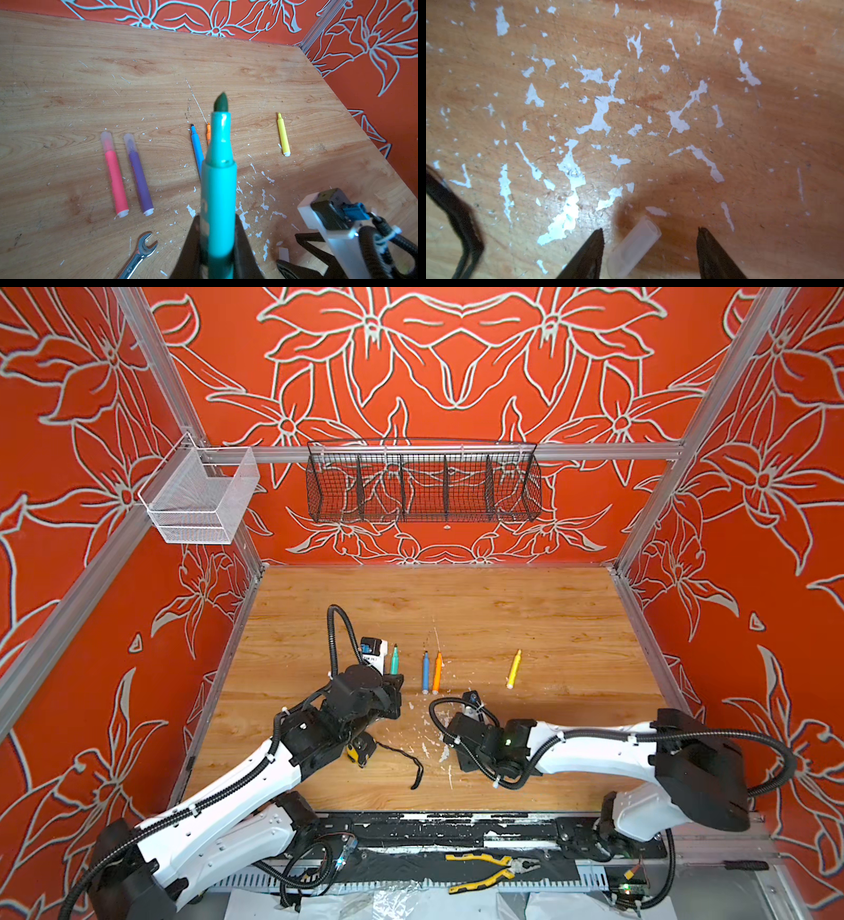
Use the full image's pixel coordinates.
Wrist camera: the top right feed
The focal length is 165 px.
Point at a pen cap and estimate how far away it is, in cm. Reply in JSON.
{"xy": [632, 249], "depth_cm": 10.3}
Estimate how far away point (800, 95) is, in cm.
10.9
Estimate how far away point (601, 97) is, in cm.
11.4
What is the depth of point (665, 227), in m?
0.111
